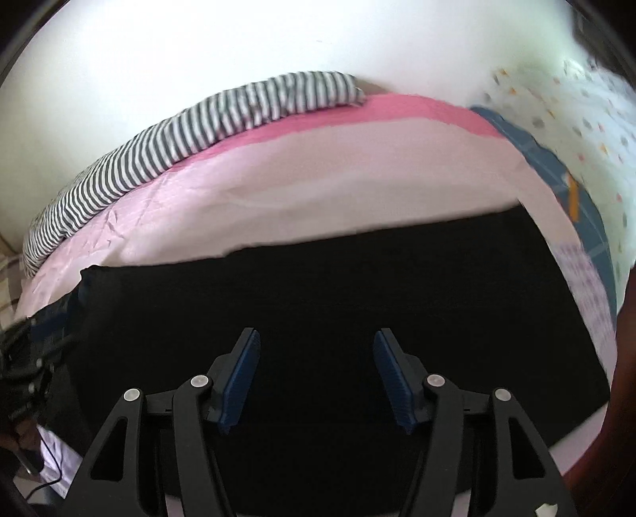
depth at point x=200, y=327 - 6.6 inches.
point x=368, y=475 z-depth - 4.0 inches.
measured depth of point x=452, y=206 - 7.7 inches.
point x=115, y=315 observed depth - 7.4 inches.
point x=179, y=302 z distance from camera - 7.2 inches.
